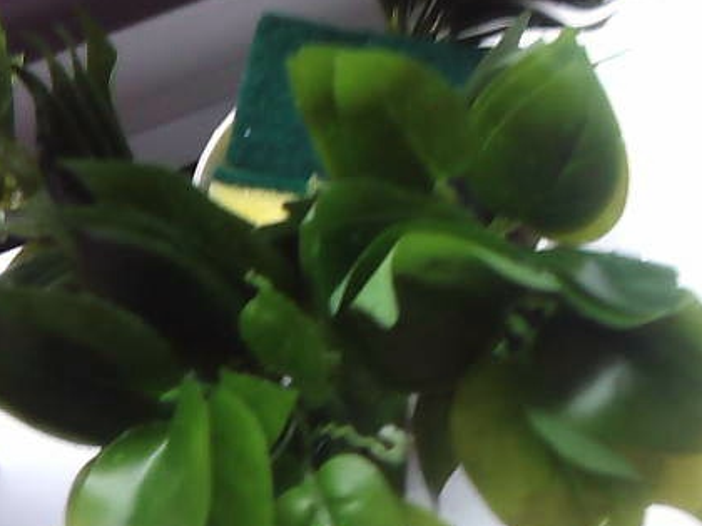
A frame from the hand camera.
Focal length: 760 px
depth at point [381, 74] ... 17.8 centimeters
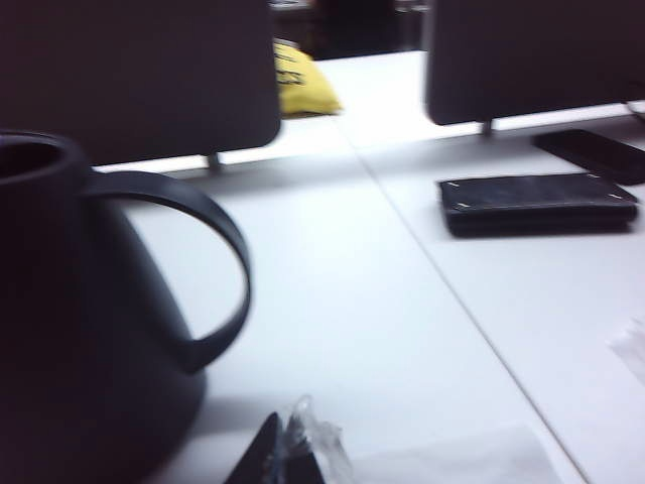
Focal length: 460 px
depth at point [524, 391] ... 28.2 centimeters
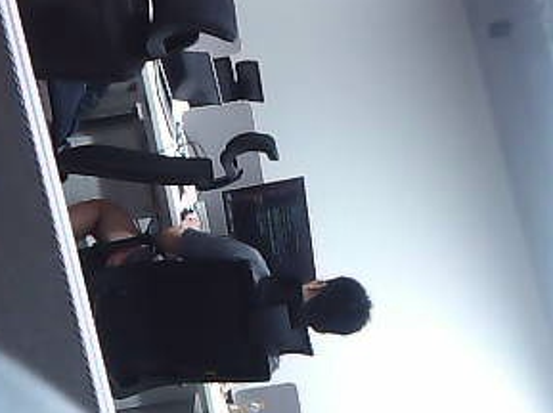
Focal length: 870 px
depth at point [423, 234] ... 475.5 centimeters
